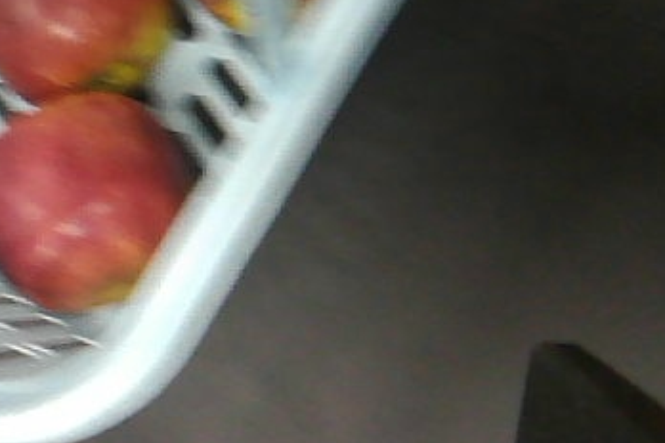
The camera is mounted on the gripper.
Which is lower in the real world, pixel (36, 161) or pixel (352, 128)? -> pixel (352, 128)
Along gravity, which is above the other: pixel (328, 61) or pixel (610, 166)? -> pixel (328, 61)
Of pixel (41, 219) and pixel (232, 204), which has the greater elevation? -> pixel (232, 204)
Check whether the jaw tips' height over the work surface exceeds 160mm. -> yep
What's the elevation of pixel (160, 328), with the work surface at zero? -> 147mm
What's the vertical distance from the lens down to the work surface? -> 373mm
